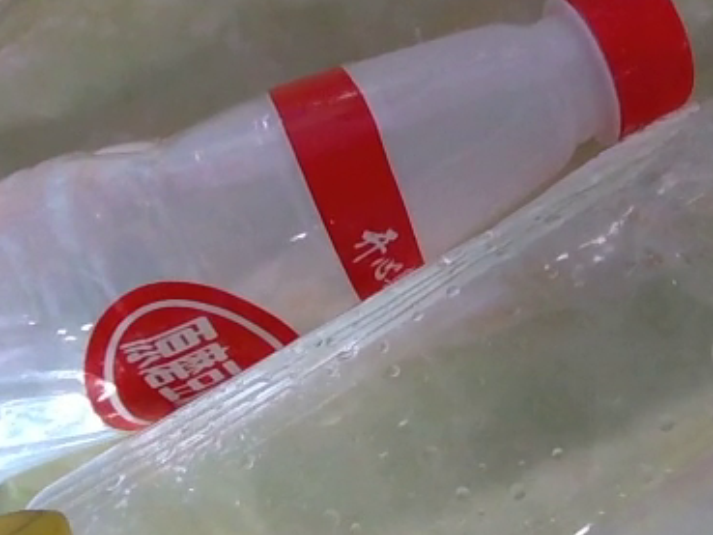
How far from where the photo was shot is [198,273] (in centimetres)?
12.8

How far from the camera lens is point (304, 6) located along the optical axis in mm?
177

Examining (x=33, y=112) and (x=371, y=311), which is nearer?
(x=371, y=311)

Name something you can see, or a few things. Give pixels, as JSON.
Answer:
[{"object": "clear bottle", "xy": [484, 443]}]

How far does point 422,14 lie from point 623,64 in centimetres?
5.5

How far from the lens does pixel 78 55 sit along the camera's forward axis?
0.622 ft

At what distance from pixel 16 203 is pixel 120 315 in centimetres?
2.8

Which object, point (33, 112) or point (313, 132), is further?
point (33, 112)

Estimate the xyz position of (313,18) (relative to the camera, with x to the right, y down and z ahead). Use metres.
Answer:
(-0.009, -0.057, 0.177)

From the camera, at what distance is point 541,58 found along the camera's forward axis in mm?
134

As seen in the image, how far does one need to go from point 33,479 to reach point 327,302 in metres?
0.101

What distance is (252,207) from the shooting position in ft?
0.422

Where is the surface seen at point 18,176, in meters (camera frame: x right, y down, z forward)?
(-0.059, -0.016, 0.142)

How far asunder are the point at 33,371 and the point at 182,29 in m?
0.091

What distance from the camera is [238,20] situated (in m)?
0.181

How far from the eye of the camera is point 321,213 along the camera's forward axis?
0.422 feet

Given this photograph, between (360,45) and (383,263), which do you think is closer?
(383,263)

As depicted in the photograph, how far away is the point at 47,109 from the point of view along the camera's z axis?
0.191 m
